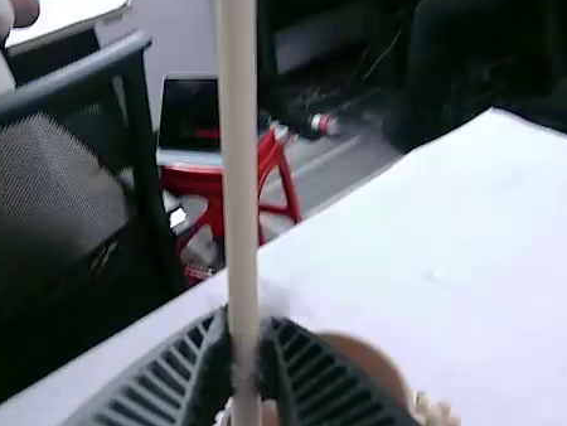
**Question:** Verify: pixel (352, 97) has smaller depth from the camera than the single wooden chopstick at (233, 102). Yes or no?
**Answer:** No.

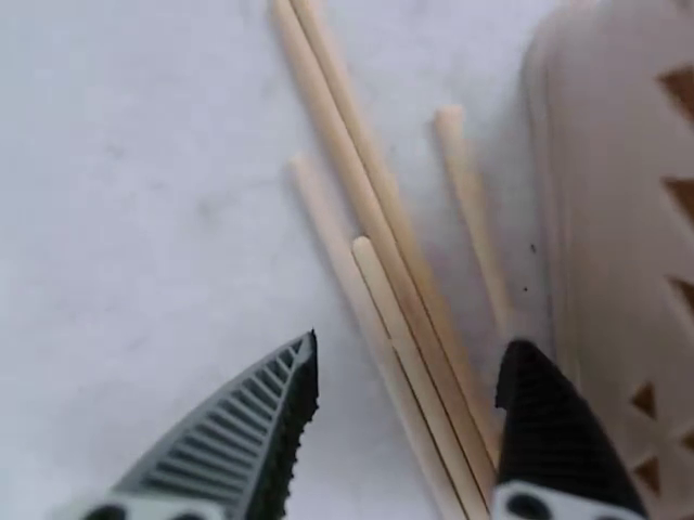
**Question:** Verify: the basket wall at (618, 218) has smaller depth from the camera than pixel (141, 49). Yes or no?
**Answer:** Yes.

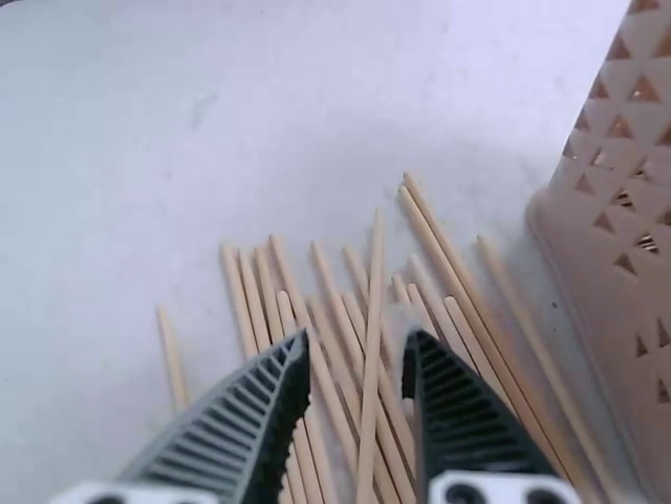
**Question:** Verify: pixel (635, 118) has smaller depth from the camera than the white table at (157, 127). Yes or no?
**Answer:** Yes.

